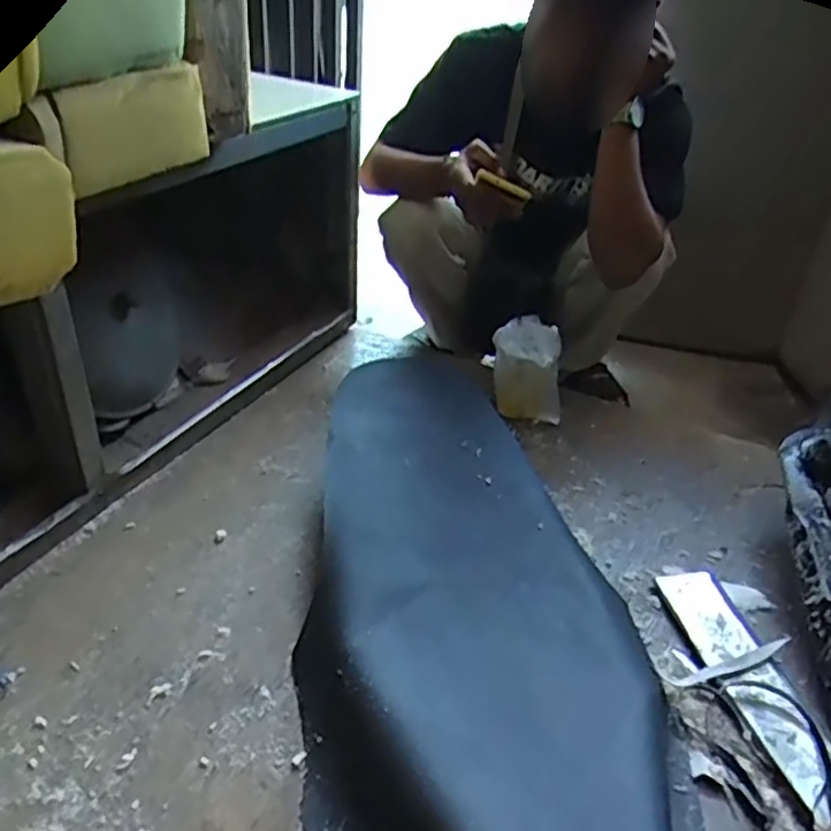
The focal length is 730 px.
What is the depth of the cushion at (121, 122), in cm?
71.0
